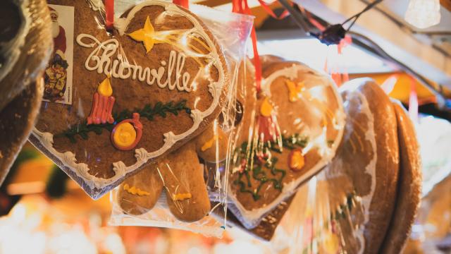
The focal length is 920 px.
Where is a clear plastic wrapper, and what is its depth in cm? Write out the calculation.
Position in the image: (192, 161)
Endpoints: (162, 225), (246, 15)
Size in the image = √((246 − 162)² + (225 − 15)²) = 226 px
Physical size ≈ 23.1 cm
Distance from the camera = focal length × physical size / size in the image = 920 × 23.1 / 226 = 94.0 cm
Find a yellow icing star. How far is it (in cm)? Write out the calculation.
Position in the image: (146, 35)
Endpoints: (141, 28), (152, 47)
Size in the image = √((152 − 141)² + (47 − 28)²) = 22 px
Physical size ≈ 2.1 cm
Distance from the camera = focal length × physical size / size in the image = 920 × 2.1 / 22 = 87.8 cm
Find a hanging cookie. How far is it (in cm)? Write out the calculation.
Position in the image: (282, 137)
Endpoints: (243, 224), (313, 70)
Size in the image = √((313 − 243)² + (224 − 70)²) = 169 px
Physical size ≈ 20.7 cm
Distance from the camera = focal length × physical size / size in the image = 920 × 20.7 / 169 = 112.7 cm
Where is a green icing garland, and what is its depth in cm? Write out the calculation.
Position in the image: (122, 116)
Endpoints: (56, 136), (184, 104)
Size in the image = √((184 − 56)² + (136 − 104)²) = 132 px
Physical size ≈ 12.7 cm
Distance from the camera = focal length × physical size / size in the image = 920 × 12.7 / 132 = 88.5 cm
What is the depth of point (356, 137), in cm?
126.6
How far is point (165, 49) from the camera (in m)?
0.889
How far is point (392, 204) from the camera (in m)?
1.239
